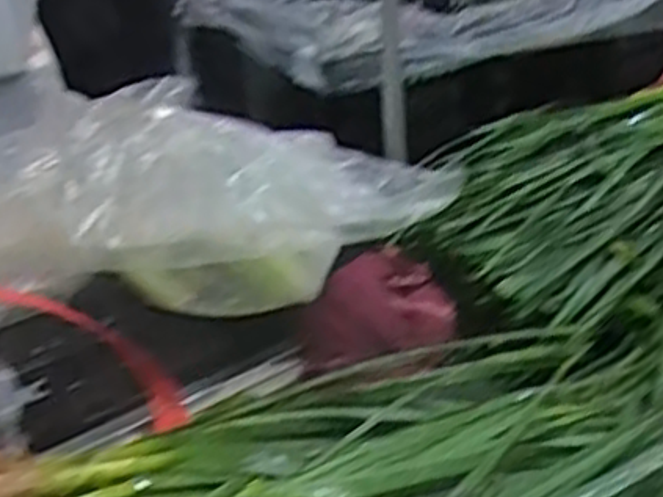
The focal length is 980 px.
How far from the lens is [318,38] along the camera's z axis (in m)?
1.02

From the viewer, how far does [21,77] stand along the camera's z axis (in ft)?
5.20

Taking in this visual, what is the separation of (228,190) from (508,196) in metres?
0.28

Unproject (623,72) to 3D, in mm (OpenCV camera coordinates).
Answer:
(366, -221, 1218)

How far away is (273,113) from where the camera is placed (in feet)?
3.73

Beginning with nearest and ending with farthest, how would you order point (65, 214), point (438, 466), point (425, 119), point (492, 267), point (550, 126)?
1. point (438, 466)
2. point (65, 214)
3. point (492, 267)
4. point (550, 126)
5. point (425, 119)

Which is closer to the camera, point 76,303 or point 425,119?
point 76,303

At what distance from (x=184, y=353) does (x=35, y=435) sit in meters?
0.14

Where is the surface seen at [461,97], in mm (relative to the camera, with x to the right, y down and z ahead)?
(149, -172, 1120)

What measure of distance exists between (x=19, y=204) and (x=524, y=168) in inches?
18.32

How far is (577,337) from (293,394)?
241 millimetres

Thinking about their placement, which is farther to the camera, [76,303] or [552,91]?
[552,91]

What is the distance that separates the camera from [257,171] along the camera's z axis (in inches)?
31.10

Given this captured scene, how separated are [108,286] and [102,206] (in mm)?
74

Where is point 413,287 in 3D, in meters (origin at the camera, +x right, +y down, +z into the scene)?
(0.078, 0.038, 0.940)

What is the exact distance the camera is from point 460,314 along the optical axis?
916 millimetres

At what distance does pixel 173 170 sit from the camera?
83.6 centimetres

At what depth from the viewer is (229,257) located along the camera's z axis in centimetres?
81.3

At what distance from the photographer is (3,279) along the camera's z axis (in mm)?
819

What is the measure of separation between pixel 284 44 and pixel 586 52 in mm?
366

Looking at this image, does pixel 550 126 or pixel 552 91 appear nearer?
pixel 550 126

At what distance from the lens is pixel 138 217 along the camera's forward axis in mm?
818

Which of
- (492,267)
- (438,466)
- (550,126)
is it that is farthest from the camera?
(550,126)
